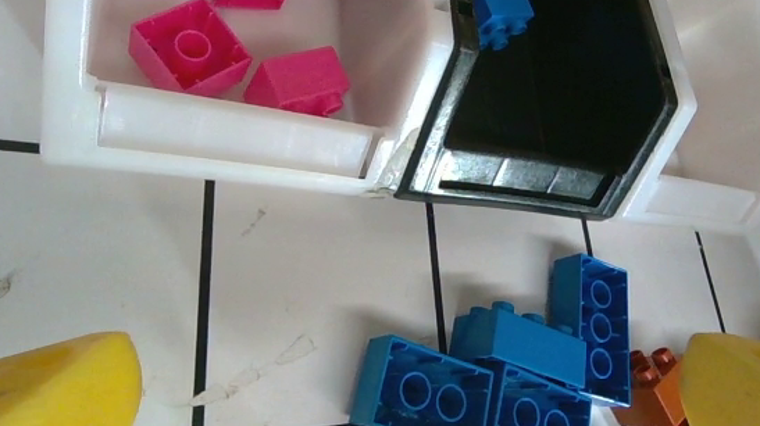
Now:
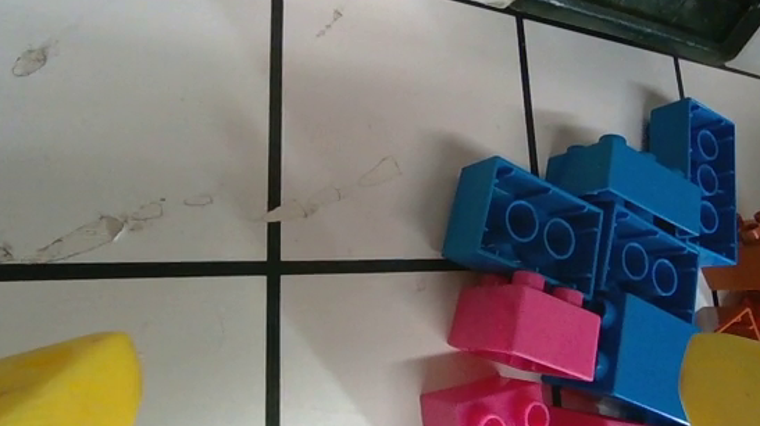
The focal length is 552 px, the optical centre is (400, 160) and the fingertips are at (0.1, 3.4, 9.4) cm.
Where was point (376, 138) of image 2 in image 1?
[292, 319]
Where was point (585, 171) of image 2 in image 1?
[479, 335]
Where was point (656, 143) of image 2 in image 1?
[557, 292]
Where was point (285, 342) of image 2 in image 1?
out of view
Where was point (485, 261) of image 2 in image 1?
out of view
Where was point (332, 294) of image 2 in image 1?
out of view
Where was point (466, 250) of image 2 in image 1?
[366, 420]
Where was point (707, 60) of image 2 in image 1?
[592, 217]
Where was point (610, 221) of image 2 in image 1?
[500, 381]
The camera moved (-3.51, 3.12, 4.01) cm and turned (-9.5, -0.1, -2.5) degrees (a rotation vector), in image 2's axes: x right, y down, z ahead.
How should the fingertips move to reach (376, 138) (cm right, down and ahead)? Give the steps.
Match in image 1: (292, 319)
Lens distortion: small
Without the rotation = (292, 319) rotated by (9.5, 0.1, 2.5) degrees = (292, 219)
Disparity in x = 292 − 376 = -84 px
Pixels from centre = 292 − 400 = -108 px
Depth = (focal length × move right − pixels from centre × move ahead) / disparity = (552 × (-3.51) − (-108) × 4.01) / (-84) = (-1937.52 − (-433.08)) / (-84) = -1504.44 / (-84) = 17.9 cm
Right of the camera = (x − centre x) × depth / focal length = (376 − 400) × 17.9 / 552 = -0.8 cm
Down from the camera = (y − centre y) × depth / focal length = (138 − 160) × 17.9 / 552 = -0.7 cm
From the fingertips = (right, down, depth) − fingertips = (-0.8, -0.7, 17.9) − (0.1, 3.4, 9.4) = (-0.9, -4.1, 8.5) cm
Between the fingers? no
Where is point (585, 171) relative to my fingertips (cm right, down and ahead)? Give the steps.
Match in image 1: (479, 335)
Lens distortion: small
Without the rotation = (479, 335) rotated by (9.5, 0.1, 2.5) degrees = (472, 242)
Disparity in x = 472 − 585 = -113 px
Pixels from centre = 472 − 400 = 72 px
Depth = (focal length × move right − pixels from centre × move ahead) / disparity = (552 × (-3.51) − 72 × 4.01) / (-113) = (-1937.52 − 288.72) / (-113) = -2226.24 / (-113) = 19.7 cm
Right of the camera = (x − centre x) × depth / focal length = (585 − 400) × 19.7 / 552 = 6.6 cm
Down from the camera = (y − centre y) × depth / focal length = (171 − 160) × 19.7 / 552 = 0.4 cm
From the fingertips = (right, down, depth) − fingertips = (6.6, 0.4, 19.7) − (0.1, 3.4, 9.4) = (6.5, -3.0, 10.3) cm
Between the fingers? no
